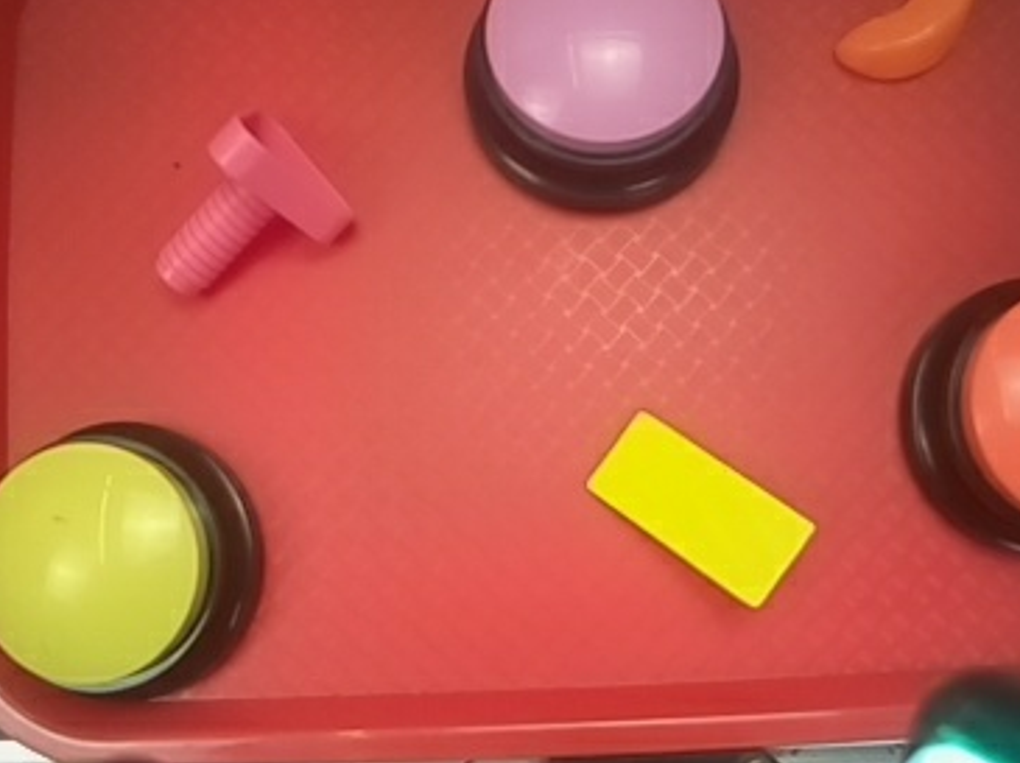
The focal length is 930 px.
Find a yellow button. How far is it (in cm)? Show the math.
Pixel: (104, 563)
Edges: (36, 671), (143, 456)
Span in pixels = √((143 - 36)² + (671 - 456)²) = 240 px
True span ≈ 6.9 cm
Distance from the camera = focal length · true span / span in pixels = 930 · 6.9 / 240 = 26.7 cm
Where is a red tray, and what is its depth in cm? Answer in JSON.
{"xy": [423, 434], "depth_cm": 29.1}
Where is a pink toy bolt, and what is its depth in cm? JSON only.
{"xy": [252, 202], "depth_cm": 27.3}
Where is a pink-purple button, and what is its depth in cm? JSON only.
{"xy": [605, 54], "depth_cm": 26.0}
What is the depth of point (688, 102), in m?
0.26
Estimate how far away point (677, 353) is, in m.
0.29
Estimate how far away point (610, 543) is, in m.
0.29
